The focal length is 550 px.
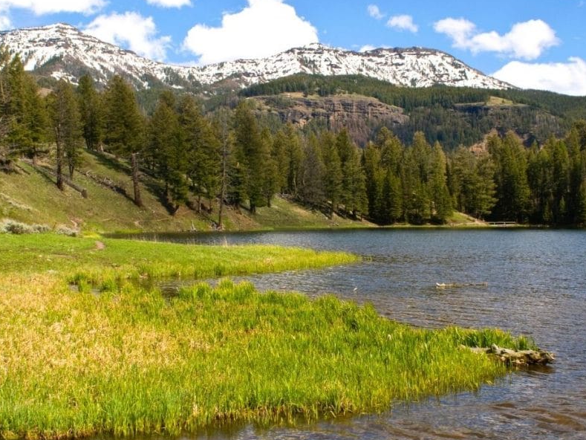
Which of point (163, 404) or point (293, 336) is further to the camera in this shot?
point (293, 336)

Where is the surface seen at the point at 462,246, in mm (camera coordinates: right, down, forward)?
(20076, 3148, 65710)

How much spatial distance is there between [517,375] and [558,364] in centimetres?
205

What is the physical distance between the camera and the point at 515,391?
43.5 feet

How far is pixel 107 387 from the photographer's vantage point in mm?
11191

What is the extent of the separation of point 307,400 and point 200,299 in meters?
12.8

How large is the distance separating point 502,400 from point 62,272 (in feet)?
82.4

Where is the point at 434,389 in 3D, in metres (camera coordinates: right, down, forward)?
(3.37, 4.05, 13.12)

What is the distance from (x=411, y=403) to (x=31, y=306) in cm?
1319

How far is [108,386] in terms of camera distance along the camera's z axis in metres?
11.3

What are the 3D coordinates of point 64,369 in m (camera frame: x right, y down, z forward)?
(-5.14, 3.34, 12.07)

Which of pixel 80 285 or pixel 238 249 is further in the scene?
pixel 238 249

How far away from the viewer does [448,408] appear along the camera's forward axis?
39.2ft

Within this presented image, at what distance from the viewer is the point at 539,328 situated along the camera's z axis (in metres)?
20.9

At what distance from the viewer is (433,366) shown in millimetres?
14036

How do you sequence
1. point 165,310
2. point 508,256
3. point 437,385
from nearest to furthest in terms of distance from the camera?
point 437,385 → point 165,310 → point 508,256

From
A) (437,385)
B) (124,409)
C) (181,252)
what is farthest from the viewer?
(181,252)

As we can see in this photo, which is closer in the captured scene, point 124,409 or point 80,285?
point 124,409

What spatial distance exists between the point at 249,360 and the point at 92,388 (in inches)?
159

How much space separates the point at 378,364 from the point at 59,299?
13.3 meters

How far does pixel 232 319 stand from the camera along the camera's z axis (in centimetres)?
1922

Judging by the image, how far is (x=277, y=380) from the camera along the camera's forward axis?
12.1 meters

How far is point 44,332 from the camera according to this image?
49.6 ft
